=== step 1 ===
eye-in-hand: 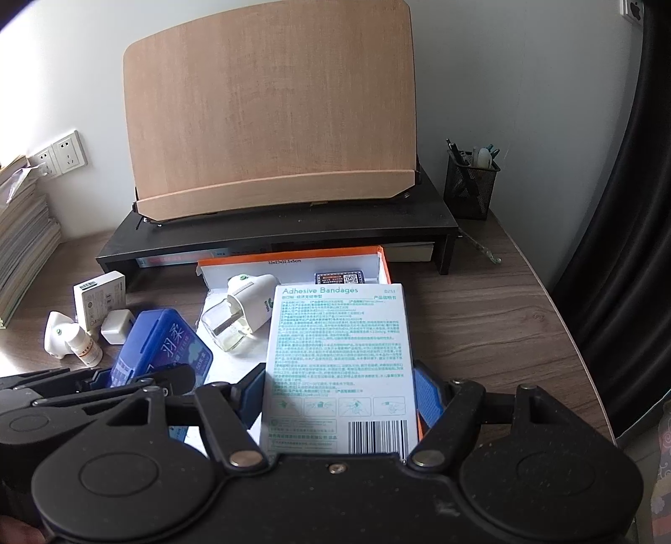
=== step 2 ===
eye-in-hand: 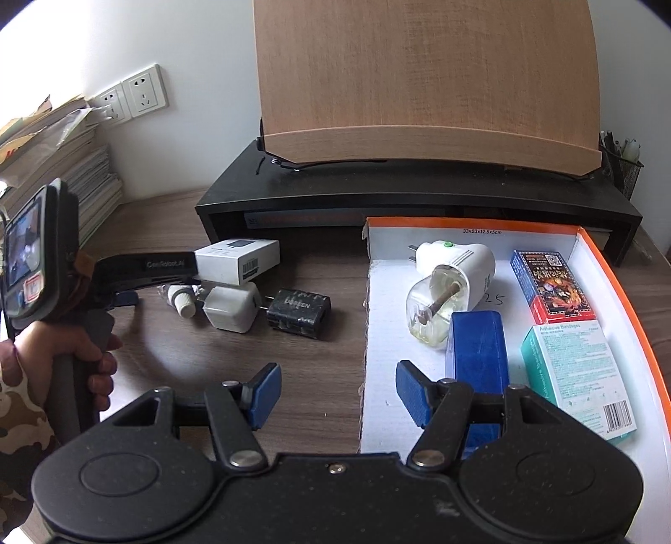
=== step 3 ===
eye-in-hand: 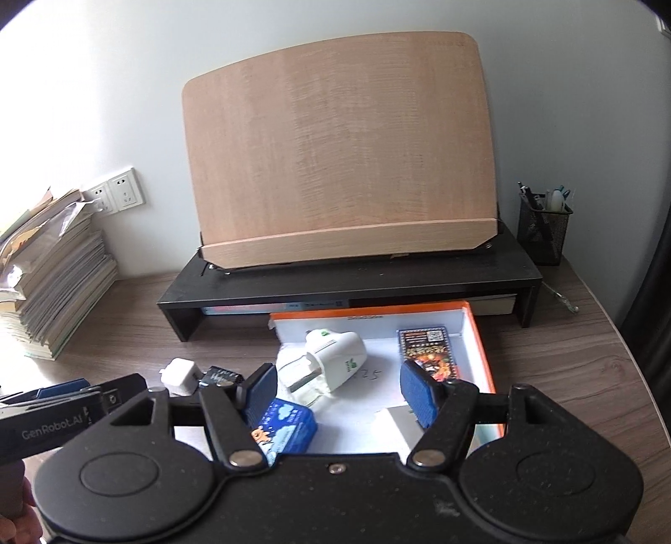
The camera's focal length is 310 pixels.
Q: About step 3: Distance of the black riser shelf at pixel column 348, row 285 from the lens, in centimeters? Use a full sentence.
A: Seen from the camera, the black riser shelf at pixel column 348, row 285 lies at a depth of 34.3 centimeters.
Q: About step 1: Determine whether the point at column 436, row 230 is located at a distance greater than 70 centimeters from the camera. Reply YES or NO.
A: NO
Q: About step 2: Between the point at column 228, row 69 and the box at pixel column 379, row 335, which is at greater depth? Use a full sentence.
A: Of the point at column 228, row 69 and the box at pixel column 379, row 335, the more distant from the viewpoint is the point at column 228, row 69.
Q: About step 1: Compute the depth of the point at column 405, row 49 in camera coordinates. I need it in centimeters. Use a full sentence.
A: The camera depth at the point at column 405, row 49 is 28.3 centimeters.
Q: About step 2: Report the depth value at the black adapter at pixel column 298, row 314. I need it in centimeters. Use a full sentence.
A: The camera is separated from the black adapter at pixel column 298, row 314 by 24.5 centimeters.
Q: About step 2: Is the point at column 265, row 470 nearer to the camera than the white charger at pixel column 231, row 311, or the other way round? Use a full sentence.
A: Of the white charger at pixel column 231, row 311 and the point at column 265, row 470, the camera is closer to the point at column 265, row 470.
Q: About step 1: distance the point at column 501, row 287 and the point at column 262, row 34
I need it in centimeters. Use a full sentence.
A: The vector from the point at column 501, row 287 to the point at column 262, row 34 has a length of 44.1 centimeters.
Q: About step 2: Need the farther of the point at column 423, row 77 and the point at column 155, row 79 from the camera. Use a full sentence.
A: Seen from the camera, of the point at column 423, row 77 and the point at column 155, row 79 the further one is the point at column 155, row 79.
